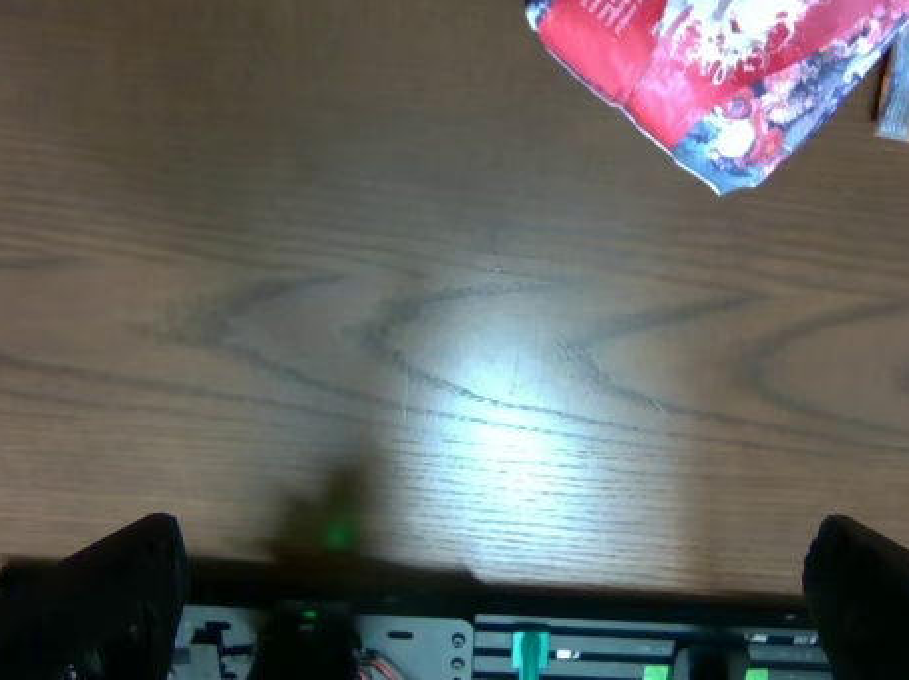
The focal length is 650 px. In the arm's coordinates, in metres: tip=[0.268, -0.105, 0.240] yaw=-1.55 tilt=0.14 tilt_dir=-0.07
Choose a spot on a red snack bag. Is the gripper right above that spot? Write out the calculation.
Red snack bag: at (727, 54)
Going straight down, the gripper lands at: (484, 235)
Error right in the picture ≈ 0.093 m
Error up in the picture ≈ 0.083 m
Picture right, in the arm's axes = (cos(yaw), sin(yaw)) = (cos(-1.55), sin(-1.55)) = (0.021, -1.000)
Picture up, in the arm's axes = (-sin(yaw), cos(yaw)) = (1.000, 0.021)
Move = error right × picture right + error up × picture up = 0.093 × (0.021, -1.000) + 0.083 × (1.000, 0.021) = (0.085, -0.091) m
New position = tip + move = (0.268, -0.105) + (0.085, -0.091) = (0.353, -0.196) m
Length of the move = √(0.085² + (-0.091)²) = 0.125 m
Lined up (within 0.02 m)? 0.125 ≥ 0.02, so no
